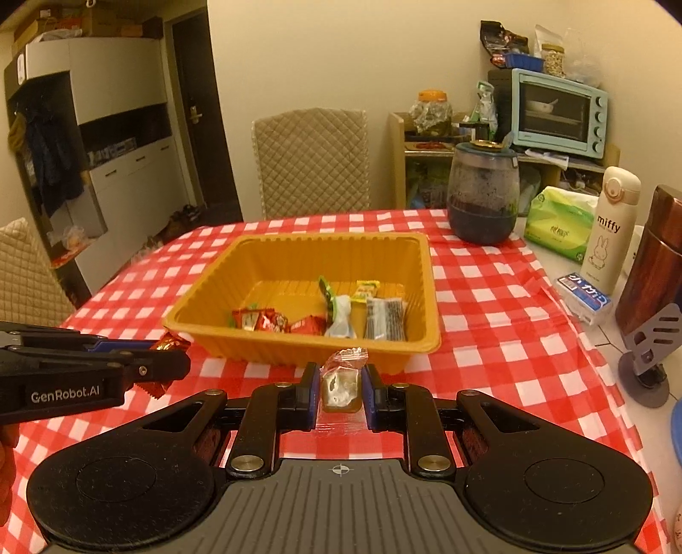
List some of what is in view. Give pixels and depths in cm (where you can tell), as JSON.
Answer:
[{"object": "orange plastic tray", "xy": [299, 243], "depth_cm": 43.5}, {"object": "clear-wrapped pale snack", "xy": [341, 379]}, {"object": "toaster oven", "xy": [559, 113], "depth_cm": 84.1}, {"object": "padded chair", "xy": [313, 162], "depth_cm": 111.2}, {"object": "red packet", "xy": [169, 343], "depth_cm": 18.1}, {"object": "grey phone stand", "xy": [648, 345]}]

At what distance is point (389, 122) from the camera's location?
117.9 cm

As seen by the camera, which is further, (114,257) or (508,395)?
(114,257)

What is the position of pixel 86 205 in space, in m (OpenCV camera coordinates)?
(-1.818, -0.637, 1.675)

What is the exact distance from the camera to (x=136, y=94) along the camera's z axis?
190.1cm

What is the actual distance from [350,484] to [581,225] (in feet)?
1.835

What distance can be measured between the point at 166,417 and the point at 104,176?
2541 millimetres

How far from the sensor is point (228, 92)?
114.8cm

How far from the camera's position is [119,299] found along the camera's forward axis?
46.8 centimetres

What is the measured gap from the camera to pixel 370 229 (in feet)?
1.887

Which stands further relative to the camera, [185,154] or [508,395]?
[185,154]

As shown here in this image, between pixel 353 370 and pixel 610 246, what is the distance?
42.7 centimetres

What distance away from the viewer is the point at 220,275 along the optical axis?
39.2 cm

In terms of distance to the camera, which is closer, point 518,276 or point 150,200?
point 518,276

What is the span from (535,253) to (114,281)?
2.599 feet

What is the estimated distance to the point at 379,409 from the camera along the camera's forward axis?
0.093 metres

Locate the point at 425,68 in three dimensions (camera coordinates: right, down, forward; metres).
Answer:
(0.352, -0.935, 1.041)

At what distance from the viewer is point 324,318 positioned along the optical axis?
367 millimetres
